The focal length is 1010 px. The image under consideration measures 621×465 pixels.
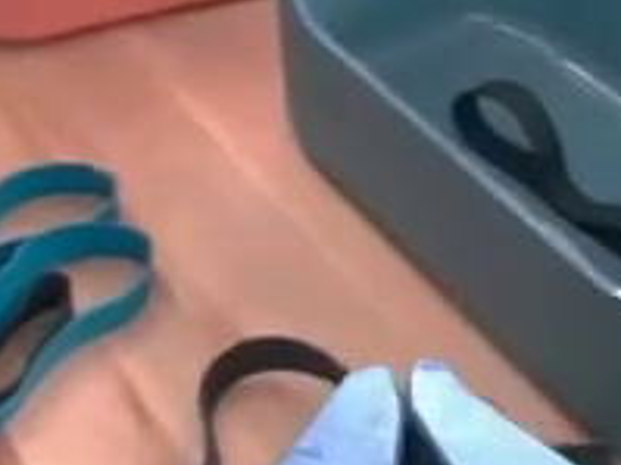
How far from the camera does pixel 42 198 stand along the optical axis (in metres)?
0.392

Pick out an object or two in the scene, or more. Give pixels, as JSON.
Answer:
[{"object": "black band", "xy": [557, 185]}]

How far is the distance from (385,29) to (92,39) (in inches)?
5.35

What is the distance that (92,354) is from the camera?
345mm

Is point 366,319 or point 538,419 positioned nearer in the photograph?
point 538,419

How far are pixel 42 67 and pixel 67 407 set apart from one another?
0.599 feet

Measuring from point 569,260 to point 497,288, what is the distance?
0.047 meters

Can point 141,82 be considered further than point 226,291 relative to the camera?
Yes

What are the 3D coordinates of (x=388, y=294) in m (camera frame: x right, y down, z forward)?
(0.029, 0.023, 0.379)

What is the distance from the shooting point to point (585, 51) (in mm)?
480

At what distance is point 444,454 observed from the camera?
8.1 cm

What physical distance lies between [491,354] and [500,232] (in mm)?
61

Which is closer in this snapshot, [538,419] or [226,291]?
[538,419]

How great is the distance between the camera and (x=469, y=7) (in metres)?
0.489

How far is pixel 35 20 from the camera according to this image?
1.465 feet

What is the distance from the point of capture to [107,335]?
0.351 m

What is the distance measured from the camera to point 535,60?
48.3 cm

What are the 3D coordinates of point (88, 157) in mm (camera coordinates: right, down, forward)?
(-90, -31, 413)
